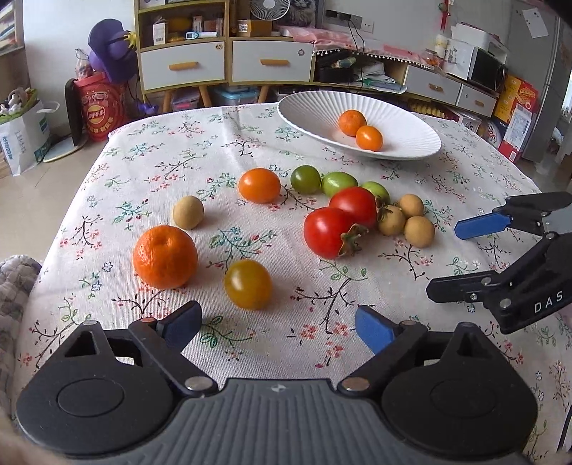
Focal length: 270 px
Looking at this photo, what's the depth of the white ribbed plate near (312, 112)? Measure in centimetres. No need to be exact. 33 cm.
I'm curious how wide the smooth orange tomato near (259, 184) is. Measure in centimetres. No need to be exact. Looks like 4 cm.
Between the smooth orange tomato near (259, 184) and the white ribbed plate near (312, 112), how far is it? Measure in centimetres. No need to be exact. Roughly 19 cm.
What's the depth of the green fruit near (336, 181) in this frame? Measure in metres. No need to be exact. 0.23 m from the camera.
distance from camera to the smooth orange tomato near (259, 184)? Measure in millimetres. Around 217 mm.
